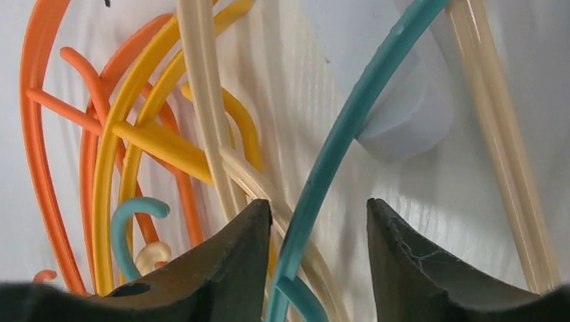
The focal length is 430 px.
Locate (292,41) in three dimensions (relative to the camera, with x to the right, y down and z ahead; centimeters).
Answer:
(0.3, -4.5, 16.4)

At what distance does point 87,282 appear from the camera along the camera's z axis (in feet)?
1.021

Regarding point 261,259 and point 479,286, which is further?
point 261,259

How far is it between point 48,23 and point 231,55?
97mm

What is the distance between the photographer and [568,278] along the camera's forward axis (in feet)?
0.419

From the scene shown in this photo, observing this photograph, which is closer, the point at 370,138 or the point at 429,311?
the point at 429,311

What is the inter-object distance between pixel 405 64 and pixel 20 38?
26.2cm

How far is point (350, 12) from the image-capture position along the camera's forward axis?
128 mm

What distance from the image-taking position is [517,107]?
0.121 metres

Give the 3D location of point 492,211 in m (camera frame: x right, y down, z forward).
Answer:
(0.068, 0.017, 0.137)

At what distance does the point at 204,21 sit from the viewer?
152 mm

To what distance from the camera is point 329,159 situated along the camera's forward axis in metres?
0.128

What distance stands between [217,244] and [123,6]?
0.522ft

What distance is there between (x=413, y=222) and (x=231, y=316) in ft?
0.297

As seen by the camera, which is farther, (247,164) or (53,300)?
(247,164)

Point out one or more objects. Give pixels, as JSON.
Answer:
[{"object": "teal hanger", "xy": [334, 146]}]

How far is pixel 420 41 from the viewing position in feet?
0.375

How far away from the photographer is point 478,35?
10.7cm
